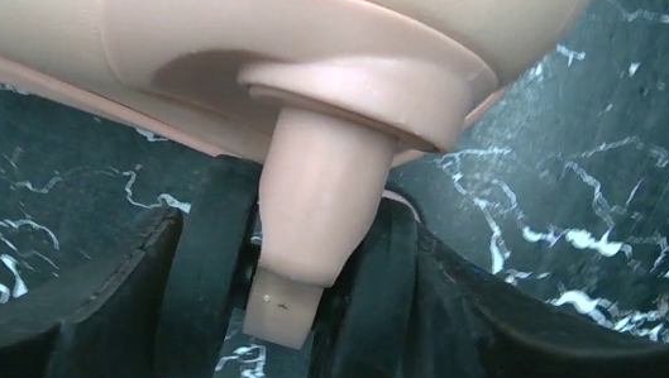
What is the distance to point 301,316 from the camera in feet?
0.377

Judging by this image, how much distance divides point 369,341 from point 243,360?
220 mm

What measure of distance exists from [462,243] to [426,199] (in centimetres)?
3.1

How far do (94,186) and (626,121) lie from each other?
29.8 cm

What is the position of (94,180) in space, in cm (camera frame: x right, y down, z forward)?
(-13.7, -0.5, 30.2)

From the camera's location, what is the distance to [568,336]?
7.2 centimetres

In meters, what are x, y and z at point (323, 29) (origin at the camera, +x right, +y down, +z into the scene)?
(-0.002, -0.026, 0.088)

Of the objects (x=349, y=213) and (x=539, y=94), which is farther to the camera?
(x=539, y=94)

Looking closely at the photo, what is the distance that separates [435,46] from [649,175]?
26.9 cm

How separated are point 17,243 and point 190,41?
26.7cm

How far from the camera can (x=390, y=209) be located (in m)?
0.121

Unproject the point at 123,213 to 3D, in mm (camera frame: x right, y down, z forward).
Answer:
(-120, 14, 303)

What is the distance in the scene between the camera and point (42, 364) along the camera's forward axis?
0.195 feet

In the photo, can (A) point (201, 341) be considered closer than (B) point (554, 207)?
Yes

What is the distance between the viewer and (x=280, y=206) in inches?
4.07

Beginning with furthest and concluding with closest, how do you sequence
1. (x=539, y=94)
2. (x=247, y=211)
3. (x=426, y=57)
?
(x=539, y=94), (x=247, y=211), (x=426, y=57)

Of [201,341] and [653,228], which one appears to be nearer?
[201,341]

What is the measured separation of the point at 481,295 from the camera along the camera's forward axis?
92mm

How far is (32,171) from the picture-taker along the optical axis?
0.989 feet

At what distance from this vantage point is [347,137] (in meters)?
0.099

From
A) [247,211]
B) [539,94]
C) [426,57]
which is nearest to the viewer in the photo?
[426,57]

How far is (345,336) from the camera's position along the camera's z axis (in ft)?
0.349

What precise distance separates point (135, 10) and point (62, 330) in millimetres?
56
